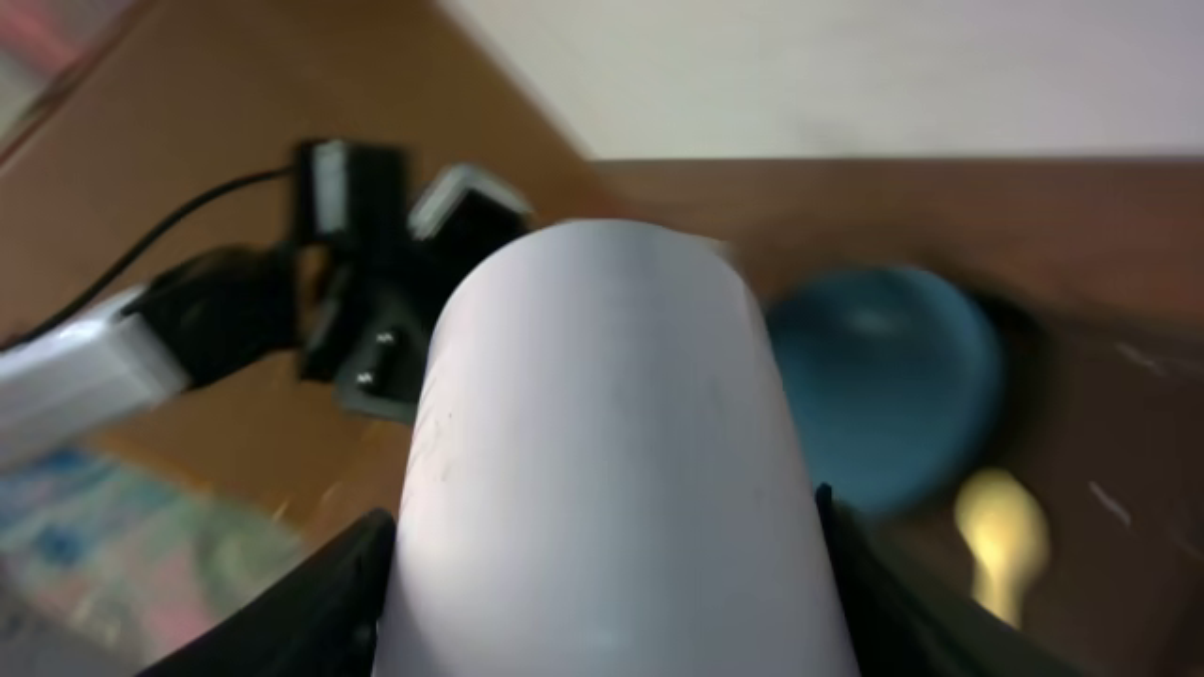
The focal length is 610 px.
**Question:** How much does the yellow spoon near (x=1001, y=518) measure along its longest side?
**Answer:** 78mm.

